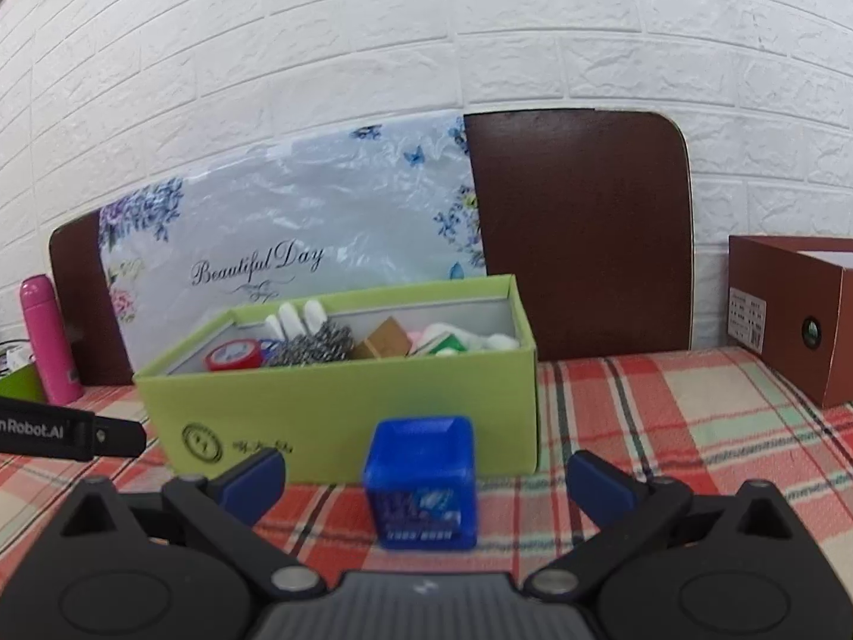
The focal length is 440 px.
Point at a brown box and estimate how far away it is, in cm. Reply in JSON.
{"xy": [791, 322], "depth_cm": 27.4}
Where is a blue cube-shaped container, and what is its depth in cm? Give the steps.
Location: (421, 462)
Endpoints: (364, 487), (475, 482)
Span in the image = √((475 - 364)² + (487 - 482)²) = 111 px
Actual span ≈ 5.3 cm
Distance from the camera = focal length × actual span / span in the image = 440 × 5.3 / 111 = 21.0 cm
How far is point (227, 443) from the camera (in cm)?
28.2
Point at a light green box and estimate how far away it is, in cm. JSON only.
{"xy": [319, 414], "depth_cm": 26.1}
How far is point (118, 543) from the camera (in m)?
0.055
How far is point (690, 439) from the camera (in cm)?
26.0
